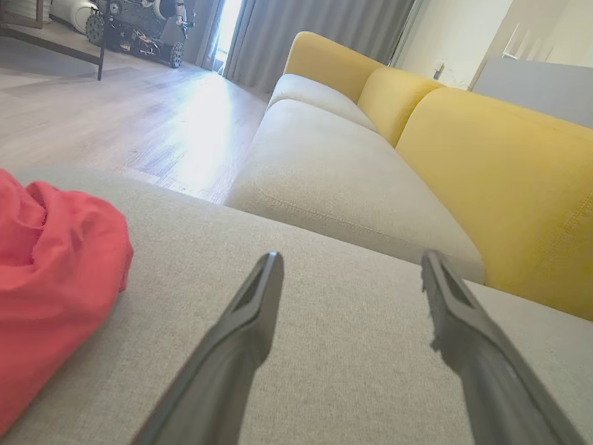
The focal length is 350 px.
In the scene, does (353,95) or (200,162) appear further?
(353,95)

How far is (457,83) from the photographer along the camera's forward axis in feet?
6.23

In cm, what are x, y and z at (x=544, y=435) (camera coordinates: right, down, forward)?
(4.1, 3.5, 5.1)

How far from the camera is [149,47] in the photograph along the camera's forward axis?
2.97 m

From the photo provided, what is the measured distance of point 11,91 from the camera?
4.948ft

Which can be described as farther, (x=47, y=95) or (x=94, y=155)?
(x=47, y=95)

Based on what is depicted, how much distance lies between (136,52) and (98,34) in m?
0.27

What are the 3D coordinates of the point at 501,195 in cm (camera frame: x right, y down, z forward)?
(50.2, -6.8, 80.3)

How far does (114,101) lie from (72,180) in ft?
5.32

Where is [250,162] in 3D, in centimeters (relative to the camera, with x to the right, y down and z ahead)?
(-9.6, -12.8, 78.1)

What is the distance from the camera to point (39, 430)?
188 mm

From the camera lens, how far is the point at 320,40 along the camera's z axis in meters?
2.76

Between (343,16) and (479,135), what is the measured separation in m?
2.92

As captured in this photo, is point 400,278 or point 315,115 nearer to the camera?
point 400,278

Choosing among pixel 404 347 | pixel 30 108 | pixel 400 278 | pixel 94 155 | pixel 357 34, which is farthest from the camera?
pixel 357 34

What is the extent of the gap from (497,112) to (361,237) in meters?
0.68

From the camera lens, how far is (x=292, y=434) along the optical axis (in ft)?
0.71

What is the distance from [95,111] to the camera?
163.0 centimetres

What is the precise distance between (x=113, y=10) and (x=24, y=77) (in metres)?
1.45

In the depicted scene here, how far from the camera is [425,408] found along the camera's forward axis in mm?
258

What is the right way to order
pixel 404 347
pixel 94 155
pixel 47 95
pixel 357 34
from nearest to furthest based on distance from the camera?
pixel 404 347 → pixel 94 155 → pixel 47 95 → pixel 357 34

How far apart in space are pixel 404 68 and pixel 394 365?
10.336 feet

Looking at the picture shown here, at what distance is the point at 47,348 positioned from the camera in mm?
189
